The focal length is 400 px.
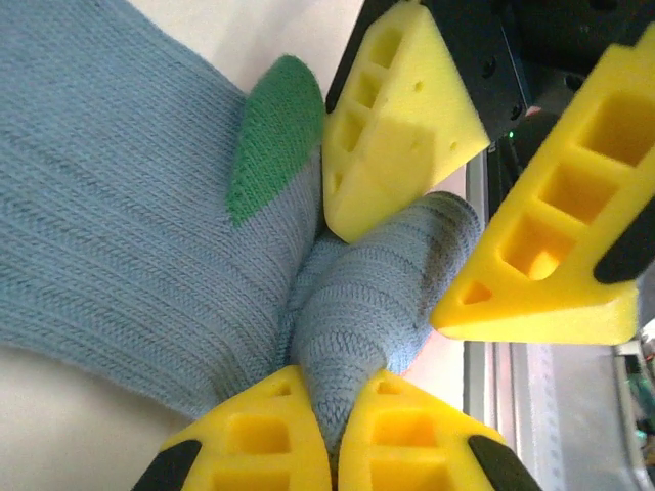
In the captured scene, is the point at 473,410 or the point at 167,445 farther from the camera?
the point at 473,410

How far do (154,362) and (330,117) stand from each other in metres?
0.082

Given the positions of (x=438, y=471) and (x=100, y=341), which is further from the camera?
(x=100, y=341)

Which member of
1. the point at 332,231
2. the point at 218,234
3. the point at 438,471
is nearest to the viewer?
the point at 438,471

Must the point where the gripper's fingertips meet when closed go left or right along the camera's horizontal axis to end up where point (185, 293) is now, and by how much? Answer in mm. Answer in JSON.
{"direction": "left", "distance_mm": 34}

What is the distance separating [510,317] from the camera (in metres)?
0.075

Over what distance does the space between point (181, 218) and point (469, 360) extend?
19.2 cm

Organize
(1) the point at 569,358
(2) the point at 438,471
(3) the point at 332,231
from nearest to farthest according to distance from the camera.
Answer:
1. (2) the point at 438,471
2. (3) the point at 332,231
3. (1) the point at 569,358

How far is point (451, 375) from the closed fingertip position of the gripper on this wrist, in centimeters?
11.8

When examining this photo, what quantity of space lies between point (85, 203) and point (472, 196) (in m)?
0.243

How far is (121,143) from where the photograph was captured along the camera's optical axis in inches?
3.59

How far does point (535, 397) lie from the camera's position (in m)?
0.278

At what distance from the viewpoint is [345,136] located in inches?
4.65

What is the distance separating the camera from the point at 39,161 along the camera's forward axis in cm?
7.8

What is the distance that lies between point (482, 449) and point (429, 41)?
9.3 cm

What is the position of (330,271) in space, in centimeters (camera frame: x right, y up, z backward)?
(0.1, -0.7, -10.2)

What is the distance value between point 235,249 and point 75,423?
48 millimetres

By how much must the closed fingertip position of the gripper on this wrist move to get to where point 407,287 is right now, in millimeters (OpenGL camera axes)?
(17, 25, -2)

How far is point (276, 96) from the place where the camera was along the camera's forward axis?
0.107 meters

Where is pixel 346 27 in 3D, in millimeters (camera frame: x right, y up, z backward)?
(9, 103, -190)

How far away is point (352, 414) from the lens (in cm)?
7.1

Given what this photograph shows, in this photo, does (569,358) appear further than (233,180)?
Yes

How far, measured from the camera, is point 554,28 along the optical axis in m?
0.102

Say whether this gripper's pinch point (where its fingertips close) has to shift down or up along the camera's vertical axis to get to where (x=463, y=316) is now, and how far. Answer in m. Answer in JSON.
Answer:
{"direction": "up", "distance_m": 0.020}

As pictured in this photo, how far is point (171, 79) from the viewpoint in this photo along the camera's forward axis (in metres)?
0.103

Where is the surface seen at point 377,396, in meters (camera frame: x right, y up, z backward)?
(0.009, -0.029, -0.077)

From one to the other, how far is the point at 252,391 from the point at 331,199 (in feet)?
0.192
